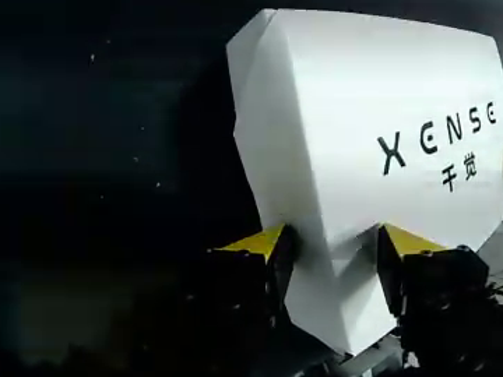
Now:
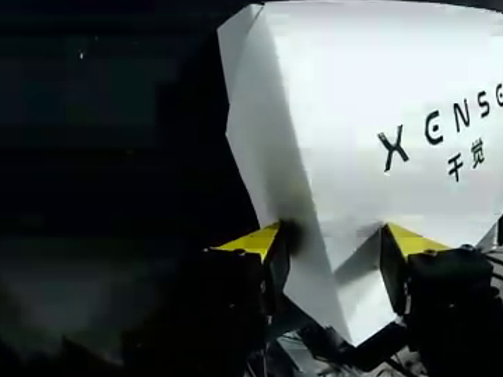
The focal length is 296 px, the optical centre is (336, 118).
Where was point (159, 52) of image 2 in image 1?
[164, 64]
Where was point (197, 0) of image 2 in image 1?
[202, 16]
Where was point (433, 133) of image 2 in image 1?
moved
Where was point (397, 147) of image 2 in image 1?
moved
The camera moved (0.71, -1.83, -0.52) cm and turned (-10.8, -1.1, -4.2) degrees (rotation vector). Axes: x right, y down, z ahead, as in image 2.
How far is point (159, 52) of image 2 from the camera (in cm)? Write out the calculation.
In image 1: (164, 64)
Lens distortion: too large to triangulate
Estimated depth ≈ 10.1 cm
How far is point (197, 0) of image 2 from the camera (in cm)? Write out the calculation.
In image 1: (202, 16)
Lens distortion: too large to triangulate
Estimated depth ≈ 10.7 cm
